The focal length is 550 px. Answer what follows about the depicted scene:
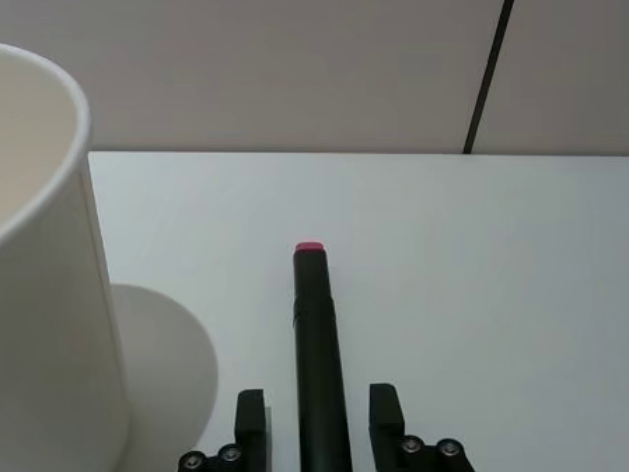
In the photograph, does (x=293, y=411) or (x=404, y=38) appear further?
(x=404, y=38)

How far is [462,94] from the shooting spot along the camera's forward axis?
0.277 meters

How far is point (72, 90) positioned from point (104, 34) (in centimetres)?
15.1

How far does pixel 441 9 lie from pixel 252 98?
9.7 centimetres

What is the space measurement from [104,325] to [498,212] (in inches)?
7.70

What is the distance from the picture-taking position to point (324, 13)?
0.807ft

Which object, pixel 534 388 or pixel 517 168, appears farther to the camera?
pixel 517 168

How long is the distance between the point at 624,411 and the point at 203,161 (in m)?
0.217

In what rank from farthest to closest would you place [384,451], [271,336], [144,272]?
[144,272] → [271,336] → [384,451]

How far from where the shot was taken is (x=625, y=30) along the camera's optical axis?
255 mm

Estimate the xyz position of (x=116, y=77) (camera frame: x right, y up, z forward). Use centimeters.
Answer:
(-9.5, 7.6, 26.4)

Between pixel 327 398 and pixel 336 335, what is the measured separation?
1.10 inches

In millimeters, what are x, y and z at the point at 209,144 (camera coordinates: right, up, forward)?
(-56, 48, 293)

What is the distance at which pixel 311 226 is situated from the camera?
0.257m

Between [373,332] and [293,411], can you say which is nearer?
[293,411]

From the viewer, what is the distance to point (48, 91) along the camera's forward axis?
0.124 m

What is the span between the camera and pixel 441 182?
28.1 cm

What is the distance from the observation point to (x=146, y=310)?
22.0 centimetres

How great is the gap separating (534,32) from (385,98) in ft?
0.241

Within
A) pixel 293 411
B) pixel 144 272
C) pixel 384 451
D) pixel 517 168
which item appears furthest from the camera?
pixel 517 168

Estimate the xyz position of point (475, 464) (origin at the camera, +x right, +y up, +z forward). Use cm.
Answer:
(5.3, -7.6, 18.2)

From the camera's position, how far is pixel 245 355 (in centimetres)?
20.8

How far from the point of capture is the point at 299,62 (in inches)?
10.31
